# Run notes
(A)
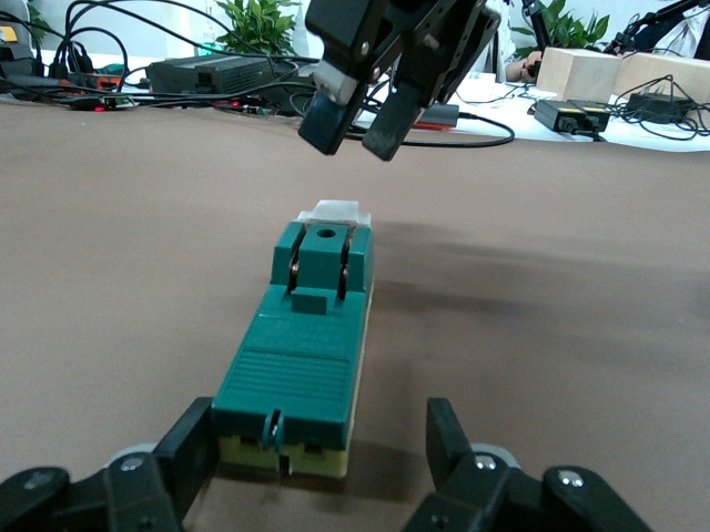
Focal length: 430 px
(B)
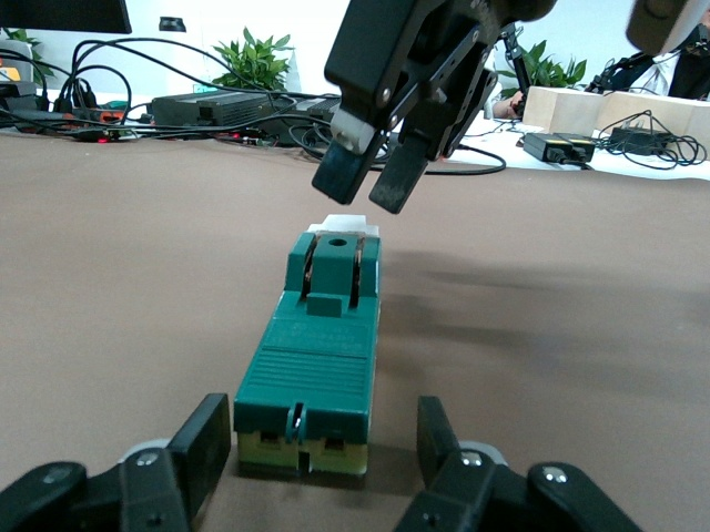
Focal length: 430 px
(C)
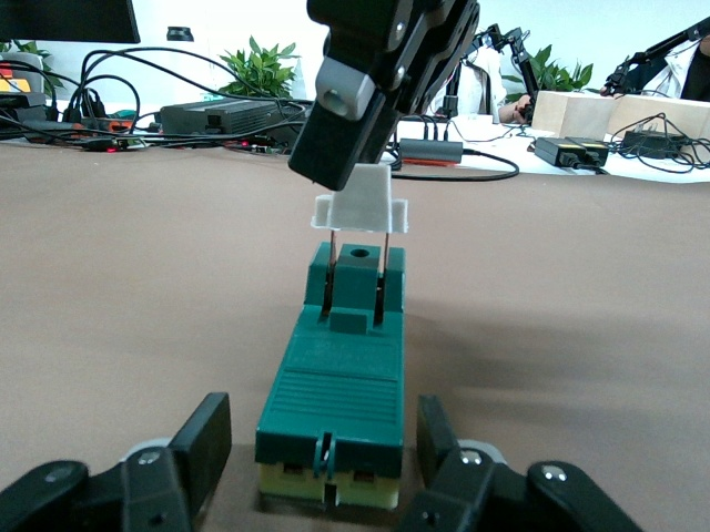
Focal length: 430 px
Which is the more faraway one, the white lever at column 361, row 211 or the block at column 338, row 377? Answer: The white lever.
